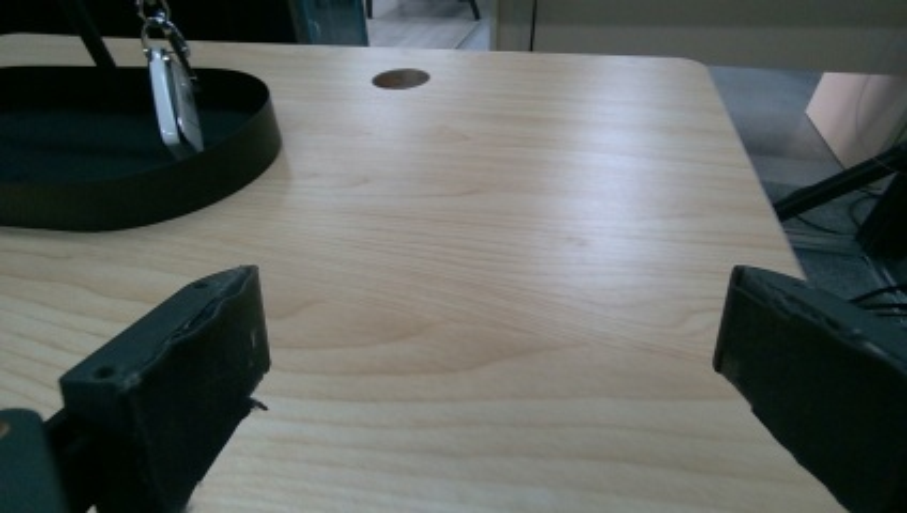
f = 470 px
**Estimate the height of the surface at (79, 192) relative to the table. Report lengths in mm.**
24 mm

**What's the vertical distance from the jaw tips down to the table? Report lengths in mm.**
60 mm

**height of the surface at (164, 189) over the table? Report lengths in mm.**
19 mm

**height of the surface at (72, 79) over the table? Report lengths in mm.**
24 mm

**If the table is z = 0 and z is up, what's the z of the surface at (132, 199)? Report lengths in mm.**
17 mm

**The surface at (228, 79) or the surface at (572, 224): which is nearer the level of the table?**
the surface at (572, 224)

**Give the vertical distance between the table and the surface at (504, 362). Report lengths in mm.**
0 mm

